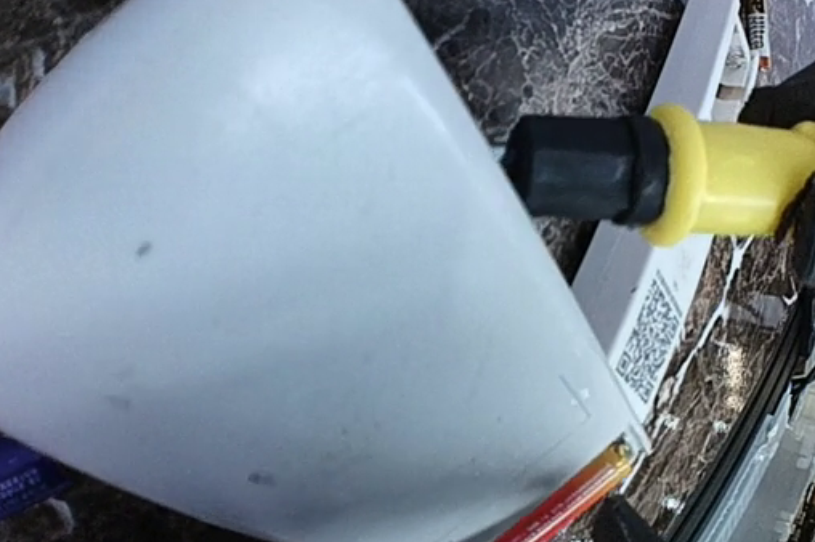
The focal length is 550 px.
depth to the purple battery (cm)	5.0
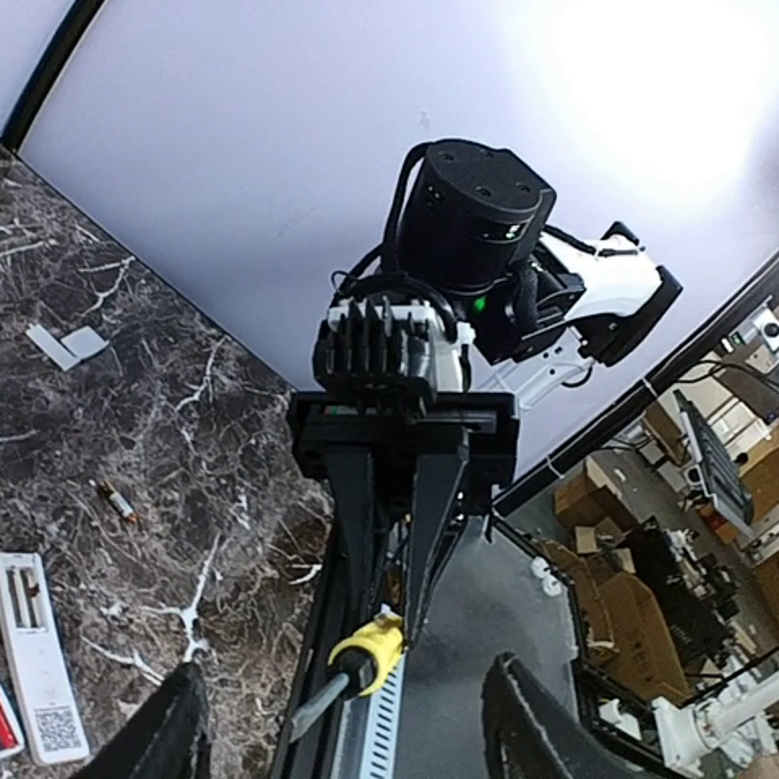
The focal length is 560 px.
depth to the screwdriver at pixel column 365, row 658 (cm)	15.5
